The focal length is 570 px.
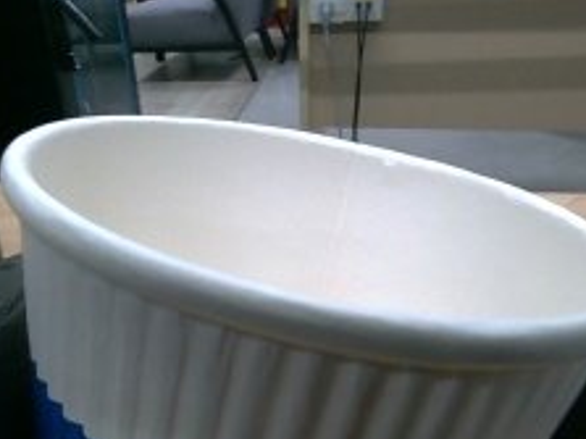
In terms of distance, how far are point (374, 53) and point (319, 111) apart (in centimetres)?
19.2

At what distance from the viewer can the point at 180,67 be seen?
3.584m

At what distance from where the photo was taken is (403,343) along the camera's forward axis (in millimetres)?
47

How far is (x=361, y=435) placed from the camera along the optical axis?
0.050 metres

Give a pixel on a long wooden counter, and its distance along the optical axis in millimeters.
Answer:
(529,53), 1398 millimeters

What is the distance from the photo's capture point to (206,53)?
12.599 feet

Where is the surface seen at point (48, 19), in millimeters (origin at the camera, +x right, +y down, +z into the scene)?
(-590, -482, 1341)

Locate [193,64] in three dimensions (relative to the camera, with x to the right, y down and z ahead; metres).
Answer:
(-0.639, -0.978, 3.615)

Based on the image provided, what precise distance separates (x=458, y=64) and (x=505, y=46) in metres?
0.106

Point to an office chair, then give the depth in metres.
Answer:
(193, 6), 3.037 metres

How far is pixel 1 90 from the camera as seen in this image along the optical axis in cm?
126.5

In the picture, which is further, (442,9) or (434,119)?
(434,119)

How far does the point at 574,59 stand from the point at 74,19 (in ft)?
3.937

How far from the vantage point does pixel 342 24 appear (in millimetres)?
1395

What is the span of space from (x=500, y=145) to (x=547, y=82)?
2.831ft

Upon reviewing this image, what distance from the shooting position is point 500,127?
58.19 inches

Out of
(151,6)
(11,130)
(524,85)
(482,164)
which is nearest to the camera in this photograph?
(11,130)

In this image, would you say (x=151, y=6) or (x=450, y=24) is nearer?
(x=450, y=24)

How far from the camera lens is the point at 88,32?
4.736 feet
